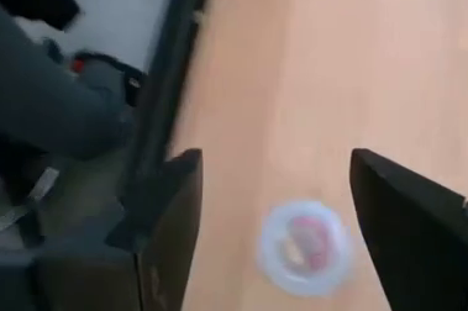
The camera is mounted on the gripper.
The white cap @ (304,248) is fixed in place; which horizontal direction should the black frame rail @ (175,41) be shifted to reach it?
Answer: Right
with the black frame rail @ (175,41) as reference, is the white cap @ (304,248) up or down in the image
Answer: Down
